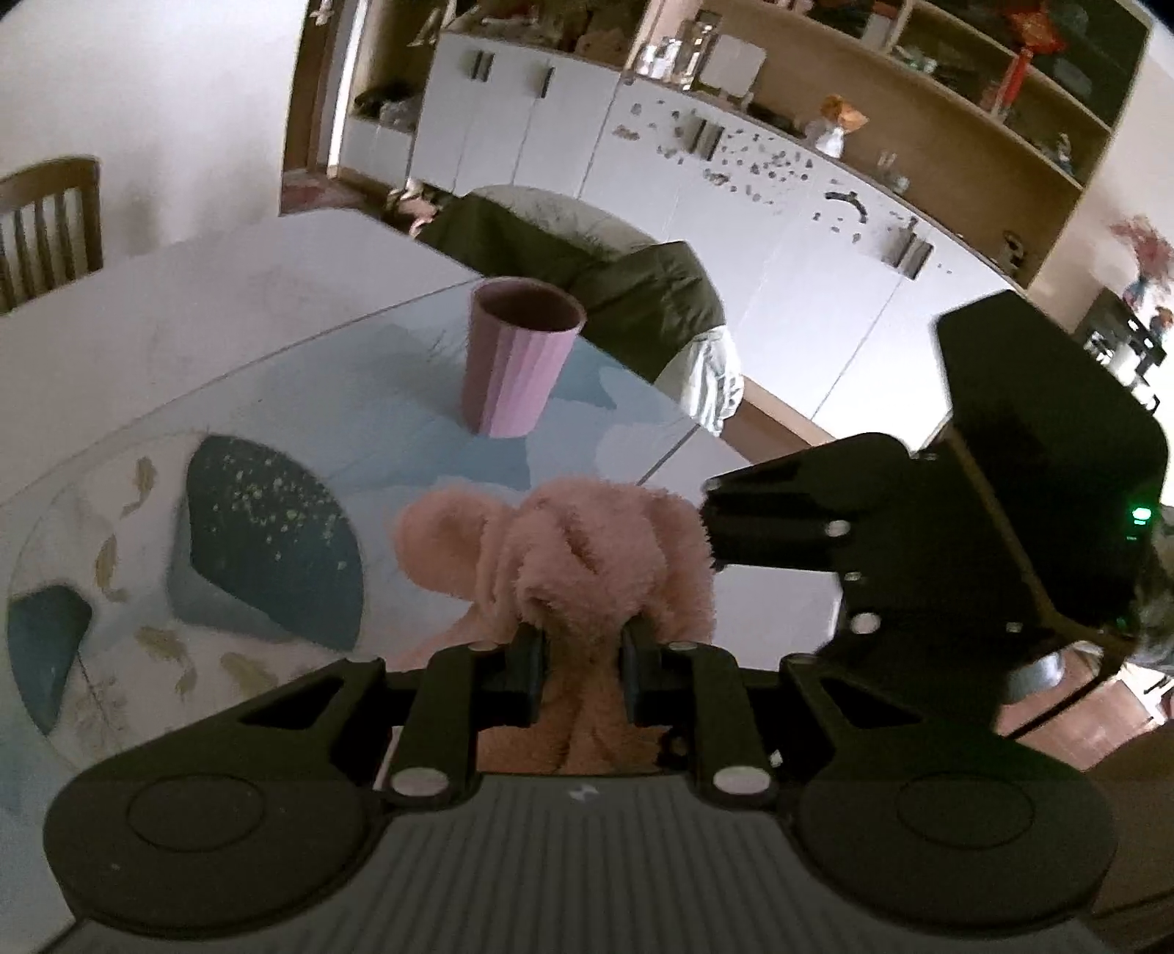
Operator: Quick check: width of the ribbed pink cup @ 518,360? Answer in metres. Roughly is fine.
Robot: about 0.07 m
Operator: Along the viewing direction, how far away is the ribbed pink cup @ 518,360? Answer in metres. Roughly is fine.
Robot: about 0.35 m
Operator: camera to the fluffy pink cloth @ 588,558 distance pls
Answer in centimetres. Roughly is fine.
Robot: about 15 cm
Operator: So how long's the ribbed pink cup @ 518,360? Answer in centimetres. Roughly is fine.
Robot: about 12 cm
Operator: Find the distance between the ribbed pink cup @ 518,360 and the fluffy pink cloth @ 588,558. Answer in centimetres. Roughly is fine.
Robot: about 23 cm
